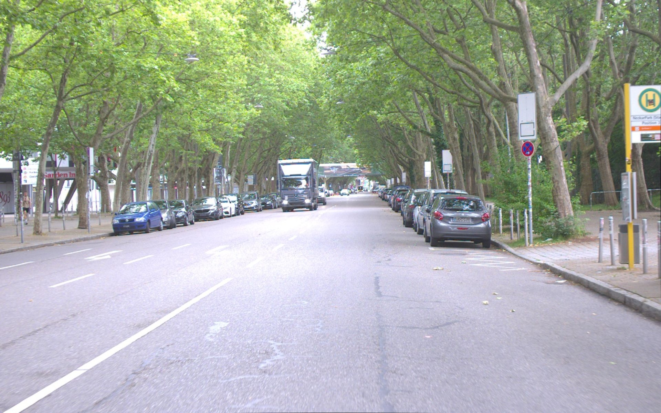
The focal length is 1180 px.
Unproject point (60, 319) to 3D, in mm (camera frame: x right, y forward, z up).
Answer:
(-3374, 14852, -1471)

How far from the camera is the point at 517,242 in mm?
32377

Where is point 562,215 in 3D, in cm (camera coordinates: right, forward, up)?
(624, 3148, -35)

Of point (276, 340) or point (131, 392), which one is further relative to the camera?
point (276, 340)

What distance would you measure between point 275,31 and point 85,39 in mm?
28442

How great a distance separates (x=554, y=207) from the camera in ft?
105

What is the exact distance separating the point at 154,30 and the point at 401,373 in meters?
40.7

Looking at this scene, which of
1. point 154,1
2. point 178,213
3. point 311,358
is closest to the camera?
point 311,358

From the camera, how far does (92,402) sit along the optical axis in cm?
878

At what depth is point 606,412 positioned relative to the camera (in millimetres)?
8555

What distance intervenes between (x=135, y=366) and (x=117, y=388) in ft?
3.99

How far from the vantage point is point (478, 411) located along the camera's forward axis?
833 cm

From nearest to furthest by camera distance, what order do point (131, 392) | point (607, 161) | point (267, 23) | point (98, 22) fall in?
point (131, 392), point (98, 22), point (607, 161), point (267, 23)

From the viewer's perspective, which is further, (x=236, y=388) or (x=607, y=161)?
(x=607, y=161)

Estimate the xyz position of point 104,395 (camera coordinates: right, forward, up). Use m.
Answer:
(-1.74, 9.15, -1.49)

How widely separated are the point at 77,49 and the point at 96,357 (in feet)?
145

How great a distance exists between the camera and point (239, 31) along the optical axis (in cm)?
5807

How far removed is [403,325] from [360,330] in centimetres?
71

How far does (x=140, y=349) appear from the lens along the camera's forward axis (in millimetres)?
11741

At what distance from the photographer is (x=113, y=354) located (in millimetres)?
11480

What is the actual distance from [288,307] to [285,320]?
5.06 feet

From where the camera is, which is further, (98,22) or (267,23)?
(267,23)

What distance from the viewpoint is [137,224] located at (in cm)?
5143
